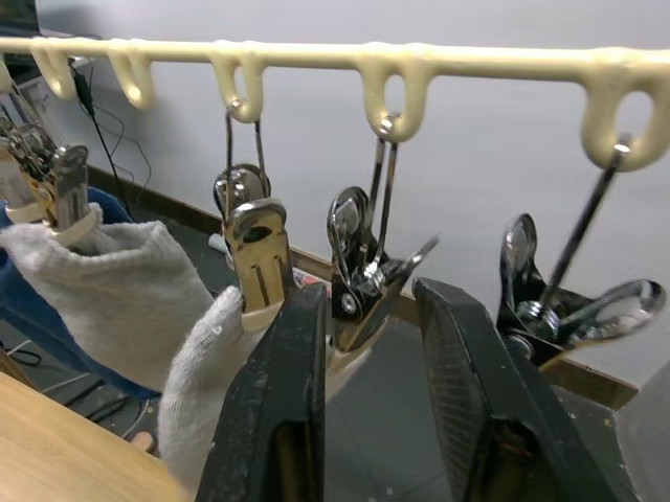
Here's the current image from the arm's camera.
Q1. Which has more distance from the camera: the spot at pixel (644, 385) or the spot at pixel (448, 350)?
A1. The spot at pixel (644, 385).

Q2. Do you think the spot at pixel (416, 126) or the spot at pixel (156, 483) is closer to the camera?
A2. The spot at pixel (416, 126).

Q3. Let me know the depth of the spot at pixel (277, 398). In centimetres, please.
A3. 6.4 cm.

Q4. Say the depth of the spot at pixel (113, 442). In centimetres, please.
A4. 31.0 cm.

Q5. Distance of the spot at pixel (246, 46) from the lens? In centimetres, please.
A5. 13.9 cm.

